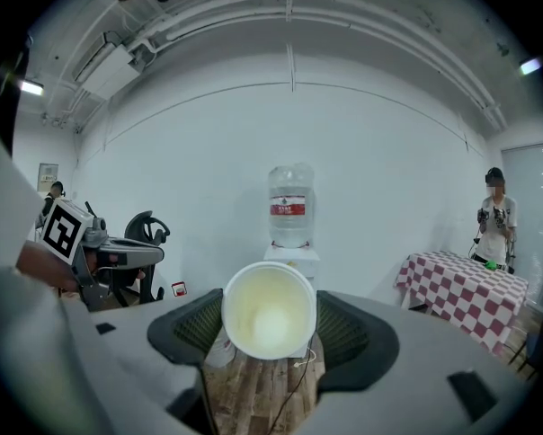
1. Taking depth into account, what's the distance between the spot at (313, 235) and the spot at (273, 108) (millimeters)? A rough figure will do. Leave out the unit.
983
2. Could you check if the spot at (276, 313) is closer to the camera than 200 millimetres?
Yes.
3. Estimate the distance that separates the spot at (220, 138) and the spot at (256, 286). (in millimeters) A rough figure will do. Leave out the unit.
1104
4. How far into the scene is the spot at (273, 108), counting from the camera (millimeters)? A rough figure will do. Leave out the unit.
865
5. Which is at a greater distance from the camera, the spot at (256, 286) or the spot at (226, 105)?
spot at (226, 105)
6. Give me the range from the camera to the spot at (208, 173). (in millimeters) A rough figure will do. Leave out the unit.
938
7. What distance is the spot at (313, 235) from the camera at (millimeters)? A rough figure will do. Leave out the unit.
917
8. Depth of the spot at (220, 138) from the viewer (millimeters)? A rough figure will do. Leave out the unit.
910
